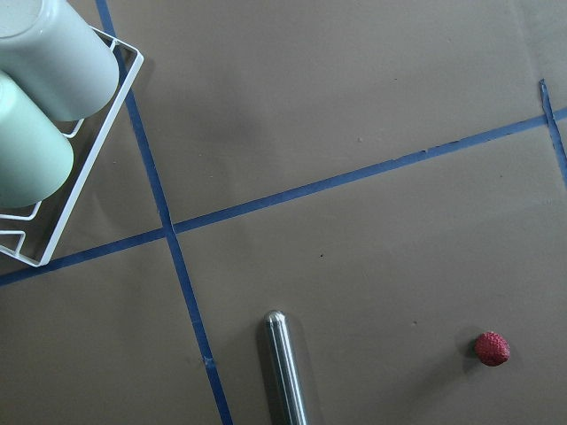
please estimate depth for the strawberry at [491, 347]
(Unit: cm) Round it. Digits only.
39
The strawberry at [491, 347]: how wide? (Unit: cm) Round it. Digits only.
3
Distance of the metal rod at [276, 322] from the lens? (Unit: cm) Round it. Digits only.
39
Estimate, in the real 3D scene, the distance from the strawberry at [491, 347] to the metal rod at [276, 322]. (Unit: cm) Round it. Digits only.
20
